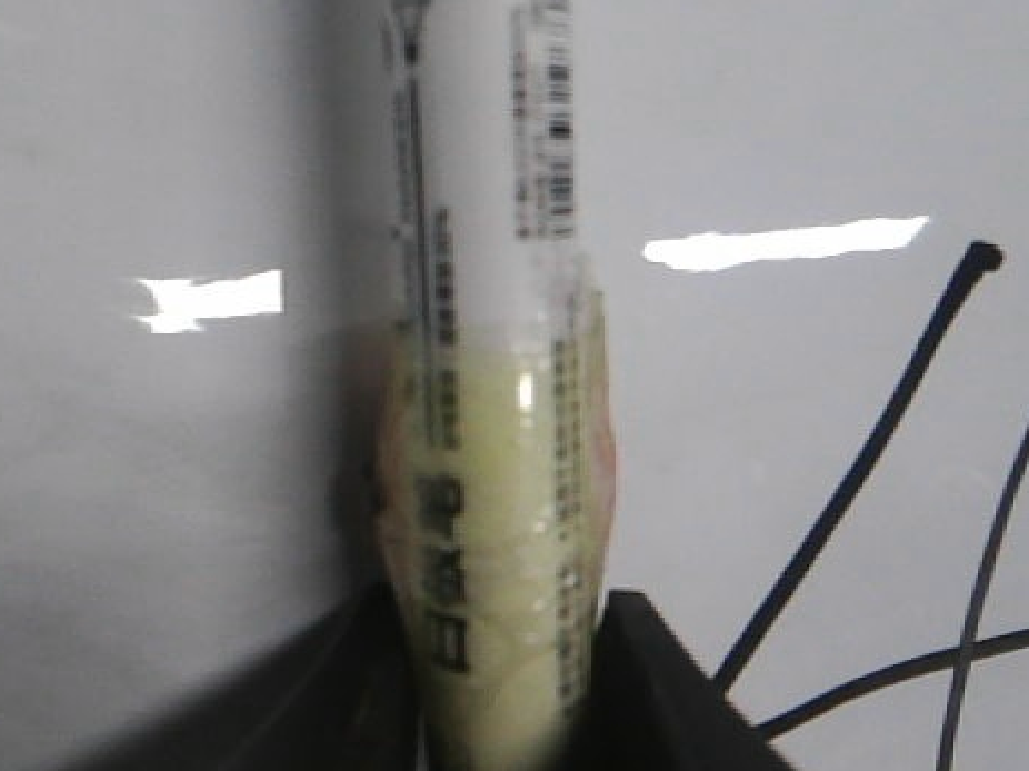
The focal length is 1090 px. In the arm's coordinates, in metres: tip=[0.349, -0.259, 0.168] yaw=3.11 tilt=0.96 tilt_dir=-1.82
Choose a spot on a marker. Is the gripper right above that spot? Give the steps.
Marker: pixel (494, 438)
Where the gripper would land: (499, 671)
Error right in the picture ≈ -0.011 m
Error up in the picture ≈ 0.012 m
Picture right, in the arm's axes = (cos(yaw), sin(yaw)) = (cos(3.11), sin(3.11)) = (-1.000, 0.032)
Picture up, in the arm's axes = (-sin(yaw), cos(yaw)) = (-0.032, -1.000)
Move = error right × picture right + error up × picture up = -0.011 × (-1.000, 0.032) + 0.012 × (-0.032, -1.000) = (0.011, -0.012) m
New position = tip + move = (0.349, -0.259) + (0.011, -0.012) = (0.360, -0.271) m
Length of the move = √(0.011² + (-0.012)²) = 0.016 m
Lined up (within 0.02 m)? 0.016 < 0.02, so yes
